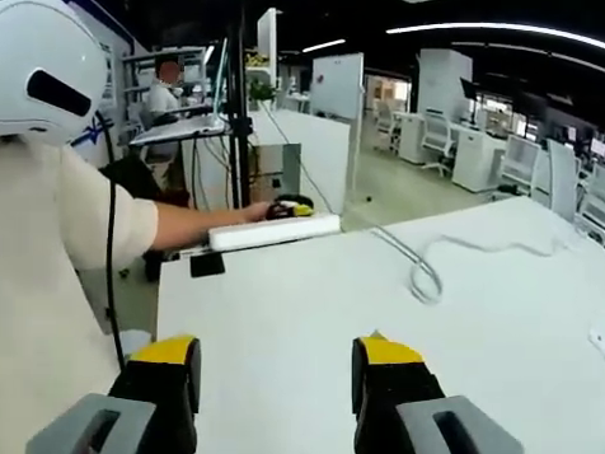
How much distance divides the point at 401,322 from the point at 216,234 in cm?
30.0

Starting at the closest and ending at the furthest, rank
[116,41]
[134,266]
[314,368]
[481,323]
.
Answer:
1. [314,368]
2. [481,323]
3. [134,266]
4. [116,41]

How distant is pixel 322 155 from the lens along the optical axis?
1916 millimetres

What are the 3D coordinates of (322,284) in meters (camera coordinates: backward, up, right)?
(-0.352, -0.076, 0.027)

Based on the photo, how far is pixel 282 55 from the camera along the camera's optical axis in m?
4.269

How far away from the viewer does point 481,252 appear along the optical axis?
43.0 cm

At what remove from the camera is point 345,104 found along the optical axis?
218.1cm

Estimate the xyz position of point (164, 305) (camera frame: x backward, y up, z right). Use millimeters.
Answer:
(-292, -100, -170)

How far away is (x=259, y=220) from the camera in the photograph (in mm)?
532

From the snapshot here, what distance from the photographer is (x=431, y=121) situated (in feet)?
11.030

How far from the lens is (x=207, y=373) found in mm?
220

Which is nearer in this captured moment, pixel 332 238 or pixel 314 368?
pixel 314 368

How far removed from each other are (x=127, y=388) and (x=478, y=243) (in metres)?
0.575

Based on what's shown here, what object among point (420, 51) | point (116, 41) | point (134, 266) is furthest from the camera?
point (420, 51)

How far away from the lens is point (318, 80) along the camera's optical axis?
252.6 cm

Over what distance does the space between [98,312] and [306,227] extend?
1317mm

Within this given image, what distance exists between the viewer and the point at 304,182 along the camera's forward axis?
6.465ft

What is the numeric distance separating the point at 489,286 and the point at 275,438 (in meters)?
0.373

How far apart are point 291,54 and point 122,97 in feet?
10.288

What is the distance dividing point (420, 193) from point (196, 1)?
2816 mm

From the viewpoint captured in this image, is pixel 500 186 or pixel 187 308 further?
pixel 500 186

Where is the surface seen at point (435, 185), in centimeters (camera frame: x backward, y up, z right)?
(-311.1, 51.9, 171.3)

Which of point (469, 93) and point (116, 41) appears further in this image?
point (469, 93)
